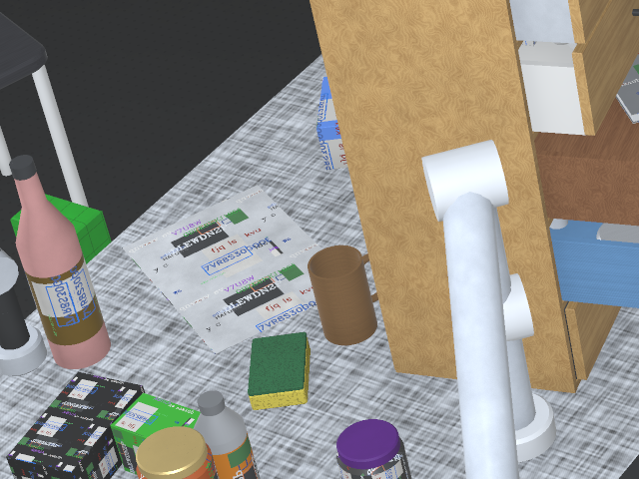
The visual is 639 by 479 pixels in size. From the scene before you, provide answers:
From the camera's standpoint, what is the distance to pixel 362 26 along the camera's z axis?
2.741 metres

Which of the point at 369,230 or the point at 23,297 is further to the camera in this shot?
the point at 23,297

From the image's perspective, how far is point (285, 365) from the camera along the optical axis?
306.6 cm

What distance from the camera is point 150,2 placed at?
565.5cm

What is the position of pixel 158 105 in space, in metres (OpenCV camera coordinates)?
(-0.343, -0.285, 5.299)

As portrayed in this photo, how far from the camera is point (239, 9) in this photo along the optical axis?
5.553m

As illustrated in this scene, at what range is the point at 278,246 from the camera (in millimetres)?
3318

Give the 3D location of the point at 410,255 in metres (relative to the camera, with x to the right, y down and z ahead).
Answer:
(0.107, 0.019, 2.929)

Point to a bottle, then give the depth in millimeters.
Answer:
[226,437], 2858 millimeters

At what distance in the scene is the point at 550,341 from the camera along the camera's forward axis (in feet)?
9.604

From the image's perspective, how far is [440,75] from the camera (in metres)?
2.741

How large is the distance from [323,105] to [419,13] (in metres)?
0.752

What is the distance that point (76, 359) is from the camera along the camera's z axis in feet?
10.438

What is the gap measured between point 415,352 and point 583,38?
53.9 cm

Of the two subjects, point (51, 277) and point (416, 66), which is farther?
point (51, 277)

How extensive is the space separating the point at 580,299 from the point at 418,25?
40.2 cm

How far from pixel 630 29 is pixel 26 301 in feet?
7.355

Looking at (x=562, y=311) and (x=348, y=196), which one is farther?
(x=348, y=196)
